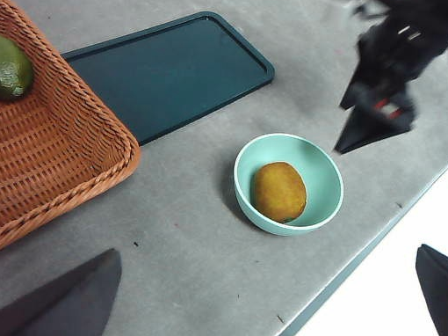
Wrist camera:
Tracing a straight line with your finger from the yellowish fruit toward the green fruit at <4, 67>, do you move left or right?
left
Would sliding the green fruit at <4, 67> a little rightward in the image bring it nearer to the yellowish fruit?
yes
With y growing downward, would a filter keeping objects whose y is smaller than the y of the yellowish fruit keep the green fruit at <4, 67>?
yes
